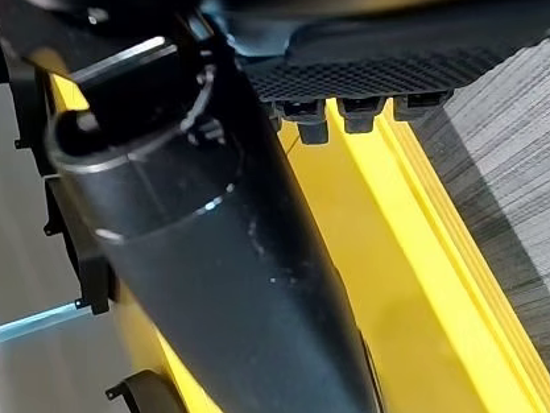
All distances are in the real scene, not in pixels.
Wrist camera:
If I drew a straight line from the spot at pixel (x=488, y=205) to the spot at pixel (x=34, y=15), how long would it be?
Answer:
roughly 813 mm
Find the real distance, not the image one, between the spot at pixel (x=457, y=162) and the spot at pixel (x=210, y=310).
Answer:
roughly 818 mm
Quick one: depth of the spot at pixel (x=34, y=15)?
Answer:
roughly 52 mm
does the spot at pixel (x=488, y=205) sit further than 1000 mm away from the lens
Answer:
no
